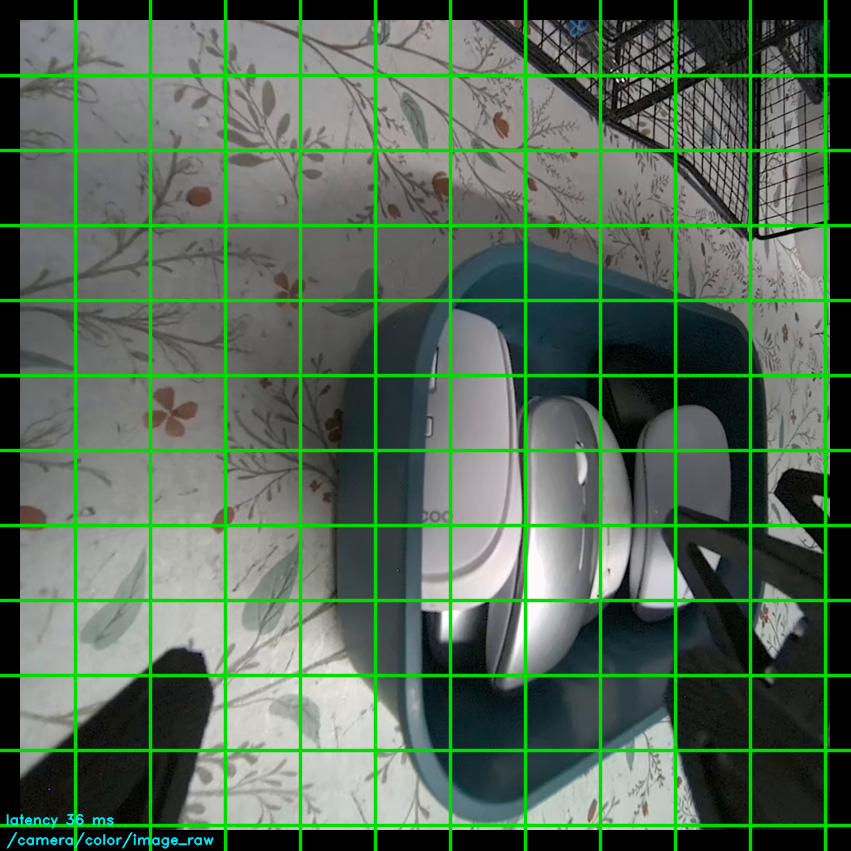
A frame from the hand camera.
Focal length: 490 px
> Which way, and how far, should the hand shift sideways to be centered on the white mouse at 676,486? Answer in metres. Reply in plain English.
Approximately 0.122 meters right.
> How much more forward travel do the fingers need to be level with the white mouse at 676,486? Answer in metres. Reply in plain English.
I'd say 0.134 meters.
